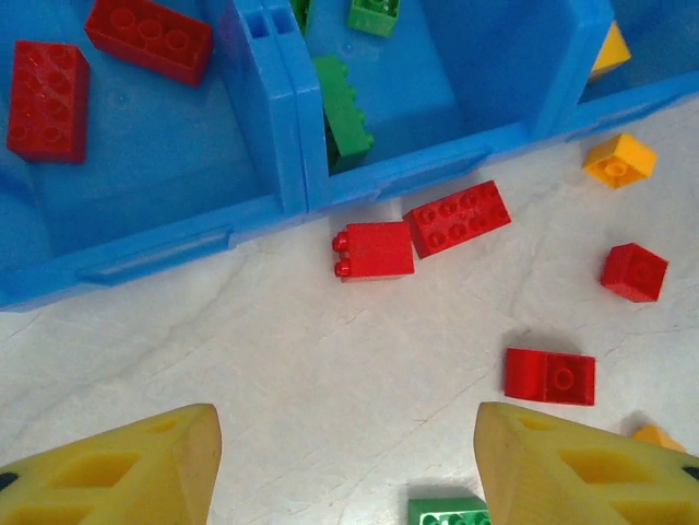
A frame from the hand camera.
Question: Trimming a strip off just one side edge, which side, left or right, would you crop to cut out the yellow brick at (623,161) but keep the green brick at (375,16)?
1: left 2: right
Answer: 2

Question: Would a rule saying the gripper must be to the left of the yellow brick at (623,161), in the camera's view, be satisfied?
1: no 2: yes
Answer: 2

